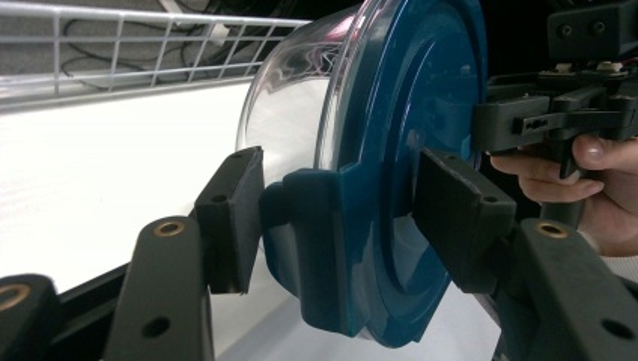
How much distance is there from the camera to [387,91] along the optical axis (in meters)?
0.09

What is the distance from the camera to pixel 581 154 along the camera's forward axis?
0.18 metres

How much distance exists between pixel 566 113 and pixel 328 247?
0.15 meters

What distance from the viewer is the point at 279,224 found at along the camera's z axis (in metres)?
0.10

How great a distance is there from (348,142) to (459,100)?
89mm

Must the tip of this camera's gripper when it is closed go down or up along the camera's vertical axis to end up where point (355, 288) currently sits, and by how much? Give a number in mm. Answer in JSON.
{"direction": "down", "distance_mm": 36}

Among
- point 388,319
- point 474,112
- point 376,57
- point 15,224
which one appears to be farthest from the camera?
point 15,224

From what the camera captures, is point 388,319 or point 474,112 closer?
point 388,319

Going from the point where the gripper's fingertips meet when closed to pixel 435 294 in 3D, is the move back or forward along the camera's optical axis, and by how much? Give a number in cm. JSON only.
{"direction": "forward", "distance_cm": 5.5}

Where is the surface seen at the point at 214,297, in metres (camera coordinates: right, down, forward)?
(-0.109, 0.121, 0.337)

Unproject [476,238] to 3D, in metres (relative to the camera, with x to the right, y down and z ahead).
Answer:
(0.039, 0.014, 0.081)

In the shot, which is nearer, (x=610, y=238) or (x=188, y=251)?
(x=188, y=251)

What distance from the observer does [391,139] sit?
9.8 cm

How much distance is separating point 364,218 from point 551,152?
19.3 centimetres

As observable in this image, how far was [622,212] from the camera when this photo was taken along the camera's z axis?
0.782 ft

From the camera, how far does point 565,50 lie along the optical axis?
0.22 metres

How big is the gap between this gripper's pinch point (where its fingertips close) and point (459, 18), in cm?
8.6

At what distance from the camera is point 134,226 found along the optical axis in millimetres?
322

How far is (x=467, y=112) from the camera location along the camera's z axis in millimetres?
163

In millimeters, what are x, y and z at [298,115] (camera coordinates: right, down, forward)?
(-8, -25, 124)

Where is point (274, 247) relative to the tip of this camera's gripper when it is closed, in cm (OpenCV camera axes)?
(-2.0, 2.7, 0.3)

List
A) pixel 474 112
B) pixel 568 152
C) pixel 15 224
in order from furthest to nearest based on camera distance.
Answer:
pixel 15 224 → pixel 568 152 → pixel 474 112

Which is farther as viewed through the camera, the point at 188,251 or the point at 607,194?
the point at 607,194

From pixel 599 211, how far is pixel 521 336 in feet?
0.80

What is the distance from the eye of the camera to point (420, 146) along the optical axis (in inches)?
4.65

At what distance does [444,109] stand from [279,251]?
0.09 metres
